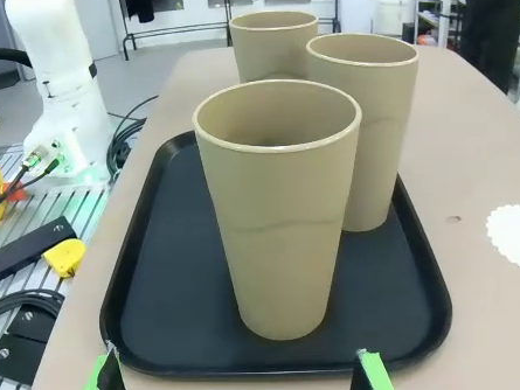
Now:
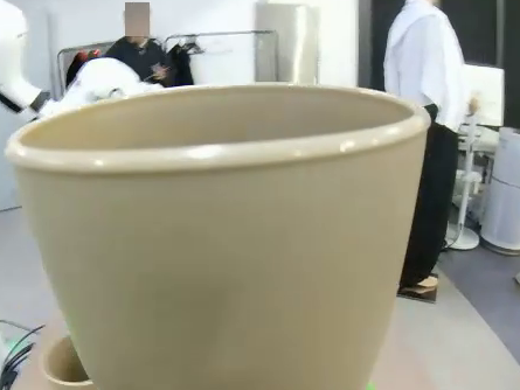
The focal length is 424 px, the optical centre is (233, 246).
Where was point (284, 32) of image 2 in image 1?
out of view
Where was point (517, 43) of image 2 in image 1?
out of view
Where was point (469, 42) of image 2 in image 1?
out of view
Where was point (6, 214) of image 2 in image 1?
hidden
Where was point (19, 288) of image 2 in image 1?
hidden
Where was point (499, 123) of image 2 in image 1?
out of view
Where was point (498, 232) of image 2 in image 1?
out of view
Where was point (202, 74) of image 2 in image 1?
out of view
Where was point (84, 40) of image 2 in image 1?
out of view
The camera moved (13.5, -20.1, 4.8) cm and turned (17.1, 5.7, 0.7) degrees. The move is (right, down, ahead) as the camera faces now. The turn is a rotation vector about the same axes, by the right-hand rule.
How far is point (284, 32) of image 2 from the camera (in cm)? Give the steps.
Same point in image 1: out of view, so can't triangulate
Depth ≈ 354.2 cm
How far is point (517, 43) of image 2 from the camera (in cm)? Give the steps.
Same point in image 1: out of view, so can't triangulate
Depth ≈ 335.2 cm
